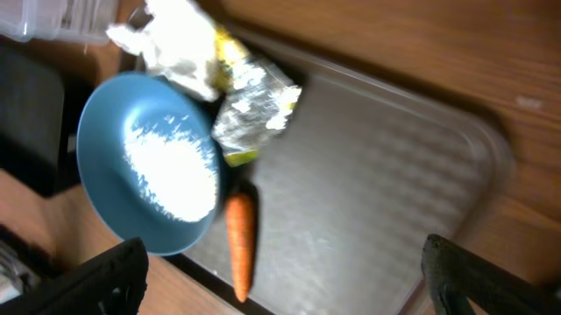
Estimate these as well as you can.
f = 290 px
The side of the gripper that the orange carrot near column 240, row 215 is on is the left.
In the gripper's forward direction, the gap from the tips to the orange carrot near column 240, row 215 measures 0.177 m.
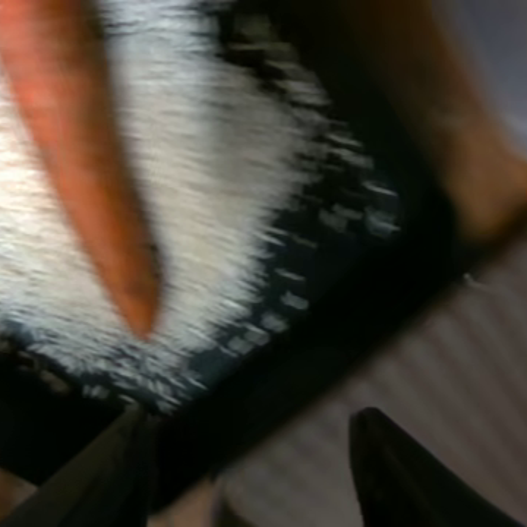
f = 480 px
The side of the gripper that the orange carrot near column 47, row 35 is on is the left.
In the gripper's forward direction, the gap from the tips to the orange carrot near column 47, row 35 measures 0.089 m.
